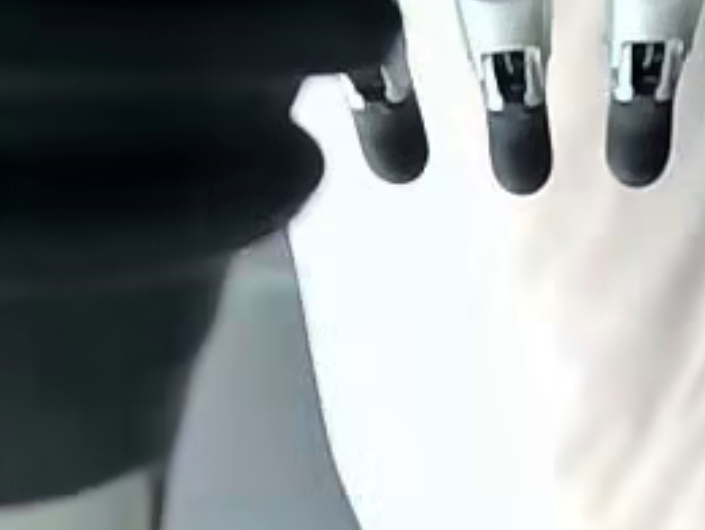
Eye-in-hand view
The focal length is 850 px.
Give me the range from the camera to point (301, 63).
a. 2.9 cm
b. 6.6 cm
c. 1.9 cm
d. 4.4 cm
b. 6.6 cm

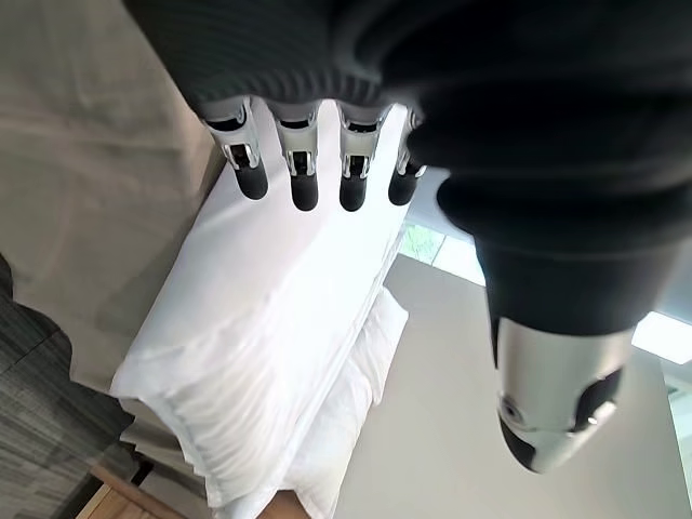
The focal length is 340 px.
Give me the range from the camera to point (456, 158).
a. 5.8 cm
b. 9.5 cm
a. 5.8 cm

